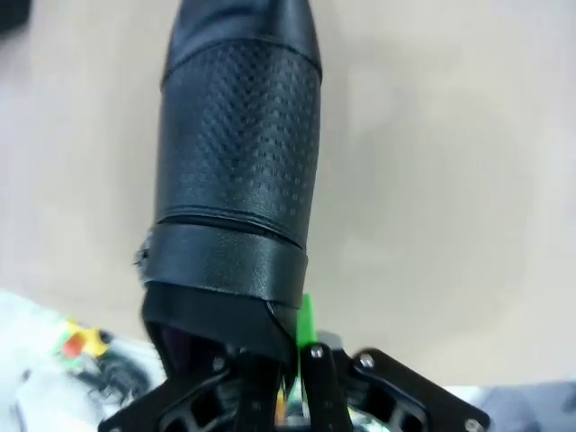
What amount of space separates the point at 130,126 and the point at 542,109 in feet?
1.132

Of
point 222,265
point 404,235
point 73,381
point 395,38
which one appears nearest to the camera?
point 222,265

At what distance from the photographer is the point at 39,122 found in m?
0.259

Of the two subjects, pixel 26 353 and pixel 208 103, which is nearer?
pixel 208 103

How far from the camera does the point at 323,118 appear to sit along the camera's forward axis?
0.749 ft

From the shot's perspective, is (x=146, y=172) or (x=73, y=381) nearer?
(x=146, y=172)

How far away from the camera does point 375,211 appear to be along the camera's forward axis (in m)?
0.252

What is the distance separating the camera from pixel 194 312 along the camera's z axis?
0.335 ft

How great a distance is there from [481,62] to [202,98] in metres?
0.206

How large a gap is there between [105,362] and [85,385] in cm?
13.2

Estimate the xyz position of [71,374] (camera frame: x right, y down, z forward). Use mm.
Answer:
(-511, 357, 588)

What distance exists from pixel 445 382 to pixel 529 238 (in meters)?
0.198

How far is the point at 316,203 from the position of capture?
0.257 m

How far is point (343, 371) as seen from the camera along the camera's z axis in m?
0.095

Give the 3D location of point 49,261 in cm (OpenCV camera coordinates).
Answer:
(-30.7, 4.9, 33.7)

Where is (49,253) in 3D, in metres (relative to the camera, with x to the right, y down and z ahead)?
(-0.298, 0.038, 0.330)

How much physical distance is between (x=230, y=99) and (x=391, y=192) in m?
0.169

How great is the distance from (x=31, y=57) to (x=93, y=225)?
0.199 meters

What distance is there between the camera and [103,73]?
232mm

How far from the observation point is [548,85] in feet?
0.605

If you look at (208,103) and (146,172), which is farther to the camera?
(146,172)

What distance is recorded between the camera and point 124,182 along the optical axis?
0.896 ft

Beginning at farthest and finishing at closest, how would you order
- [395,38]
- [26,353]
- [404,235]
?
[26,353], [404,235], [395,38]
